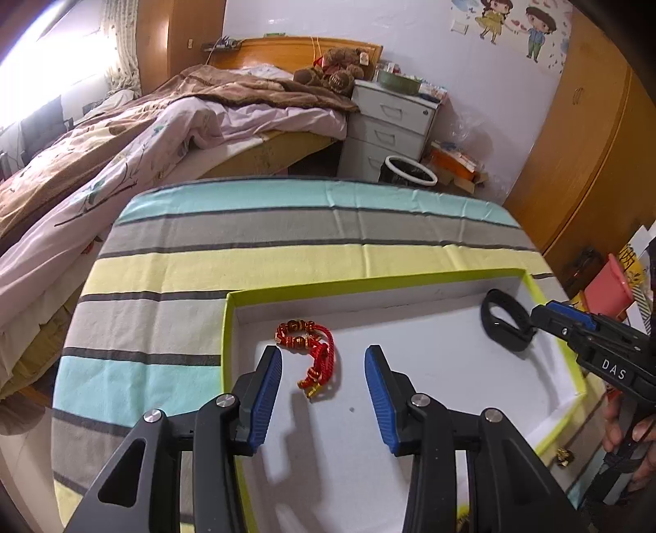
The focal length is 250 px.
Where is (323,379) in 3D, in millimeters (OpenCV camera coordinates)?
(-1, 52, 137)

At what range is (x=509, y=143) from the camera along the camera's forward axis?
1.023 m

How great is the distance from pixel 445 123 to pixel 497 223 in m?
1.255

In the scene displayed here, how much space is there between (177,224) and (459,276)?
0.263m

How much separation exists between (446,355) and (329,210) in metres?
0.179

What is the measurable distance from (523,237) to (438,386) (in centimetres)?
33.2

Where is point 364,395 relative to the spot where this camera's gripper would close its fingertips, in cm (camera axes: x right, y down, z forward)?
(2.4, 3.2, 1.2)

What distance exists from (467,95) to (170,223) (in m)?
1.611

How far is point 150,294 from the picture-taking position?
16.2 centimetres

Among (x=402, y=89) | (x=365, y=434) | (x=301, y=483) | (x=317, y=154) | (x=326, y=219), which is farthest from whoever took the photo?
(x=317, y=154)

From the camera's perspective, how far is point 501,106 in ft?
2.942

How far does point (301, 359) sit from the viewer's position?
0.501 feet

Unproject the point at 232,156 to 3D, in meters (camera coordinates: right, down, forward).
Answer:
(-0.266, -0.375, 0.618)

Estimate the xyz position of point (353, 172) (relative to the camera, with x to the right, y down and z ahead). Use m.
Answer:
(0.148, -0.608, 1.234)

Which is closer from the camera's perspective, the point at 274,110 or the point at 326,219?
the point at 326,219

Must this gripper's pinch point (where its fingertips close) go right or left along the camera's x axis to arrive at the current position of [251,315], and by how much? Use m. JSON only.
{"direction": "left", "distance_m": 0.046}

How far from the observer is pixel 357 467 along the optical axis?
0.376ft

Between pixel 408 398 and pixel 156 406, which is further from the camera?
pixel 156 406

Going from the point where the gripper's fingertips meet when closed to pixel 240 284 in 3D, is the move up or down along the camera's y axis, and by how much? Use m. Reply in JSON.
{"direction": "up", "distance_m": 0.037}

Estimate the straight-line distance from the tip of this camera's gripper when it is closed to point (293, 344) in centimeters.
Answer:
3.0

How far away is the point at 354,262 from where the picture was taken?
0.702 ft

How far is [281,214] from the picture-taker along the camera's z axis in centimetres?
24.0

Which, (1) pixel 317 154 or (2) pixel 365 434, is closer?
(2) pixel 365 434

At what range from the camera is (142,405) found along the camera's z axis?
112 mm

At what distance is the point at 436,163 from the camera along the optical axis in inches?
46.02

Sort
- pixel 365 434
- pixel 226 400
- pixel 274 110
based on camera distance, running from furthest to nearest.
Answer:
pixel 274 110, pixel 365 434, pixel 226 400
